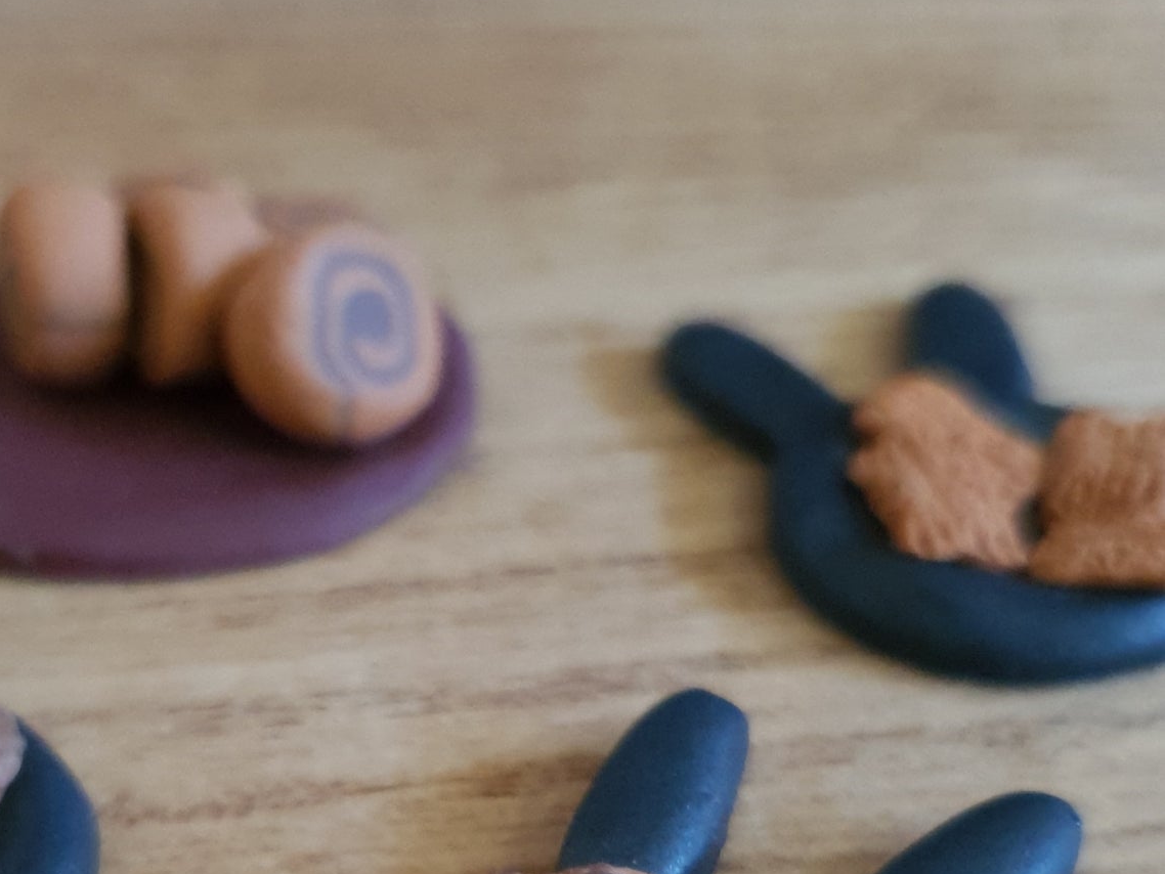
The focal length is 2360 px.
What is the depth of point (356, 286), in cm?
12.4
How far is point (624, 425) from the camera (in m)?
0.136
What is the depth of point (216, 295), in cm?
12.5
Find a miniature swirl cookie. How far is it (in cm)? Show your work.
Position in the image: (334, 336)
Edges: (271, 247), (399, 427)
Span in pixels = sqrt((399 - 271)^2 + (427 - 247)^2) = 221 px
Actual span ≈ 1.2 cm
Distance from the camera = focal length * actual span / span in pixels = 2360 * 1.2 / 221 = 12.8 cm
